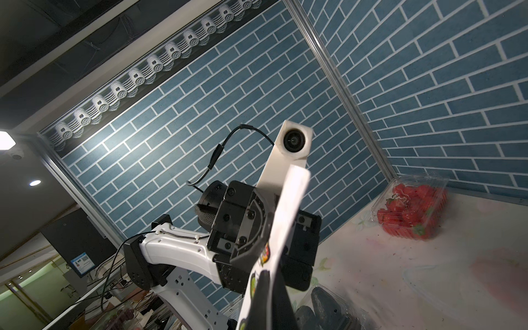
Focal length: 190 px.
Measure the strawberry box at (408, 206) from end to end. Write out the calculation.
Real size ≈ 20.0 cm
Edges: (404, 237), (413, 174)
Size in the image = √((413 - 404)² + (237 - 174)²) = 64 px
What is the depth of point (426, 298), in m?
0.38
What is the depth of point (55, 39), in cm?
144.5
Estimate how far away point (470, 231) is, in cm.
43.2
